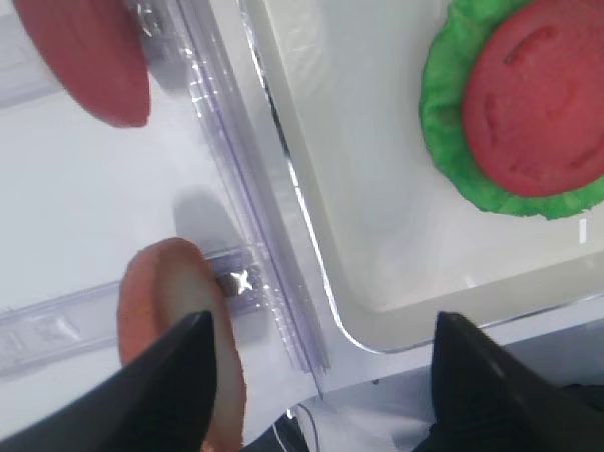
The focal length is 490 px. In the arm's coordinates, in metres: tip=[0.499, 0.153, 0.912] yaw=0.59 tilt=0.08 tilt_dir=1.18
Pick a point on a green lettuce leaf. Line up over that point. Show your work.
Green lettuce leaf: at (473, 19)
Spot straight below the gripper: (303, 191)
Error right in the picture ≈ 0.069 m
Error up in the picture ≈ 0.076 m
Picture right, in the arm's axes = (cos(yaw), sin(yaw)) = (cos(0.59), sin(0.59)) = (0.831, 0.556)
Picture up, in the arm's axes = (-sin(yaw), cos(yaw)) = (-0.556, 0.831)
Move = error right × picture right + error up × picture up = 0.069 × (0.831, 0.556) + 0.076 × (-0.556, 0.831) = (0.015, 0.102) m
New position = tip + move = (0.499, 0.153) + (0.015, 0.102) = (0.514, 0.255) m
Length of the move = √(0.015² + 0.102²) = 0.103 m
Lined up before the move (within 0.02 m)? 0.103 ≥ 0.02, so no
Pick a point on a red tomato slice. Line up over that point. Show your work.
Red tomato slice: at (553, 100)
Spot straight below the gripper: (303, 191)
Error right in the picture ≈ 0.102 m
Error up in the picture ≈ 0.045 m
Picture right, in the arm's axes = (cos(yaw), sin(yaw)) = (cos(0.59), sin(0.59)) = (0.831, 0.556)
Picture up, in the arm's axes = (-sin(yaw), cos(yaw)) = (-0.556, 0.831)
Move = error right × picture right + error up × picture up = 0.102 × (0.831, 0.556) + 0.045 × (-0.556, 0.831) = (0.060, 0.094) m
New position = tip + move = (0.499, 0.153) + (0.060, 0.094) = (0.559, 0.247) m
Length of the move = √(0.060² + 0.094²) = 0.112 m
Lined up before the move (within 0.02 m)? 0.112 ≥ 0.02, so no
